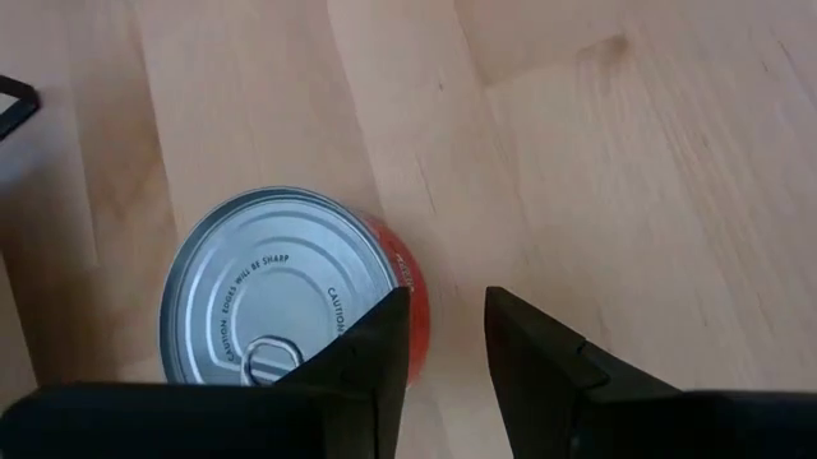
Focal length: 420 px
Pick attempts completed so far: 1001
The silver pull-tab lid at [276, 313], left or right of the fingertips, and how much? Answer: Left by 1.9 inches.
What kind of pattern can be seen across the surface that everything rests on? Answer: Wood grain
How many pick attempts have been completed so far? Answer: 1001 pick attempts
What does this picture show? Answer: A can with a silver pull-tab lid and a red side sits on a light wooden surface, with black gripper fingers in front of it.
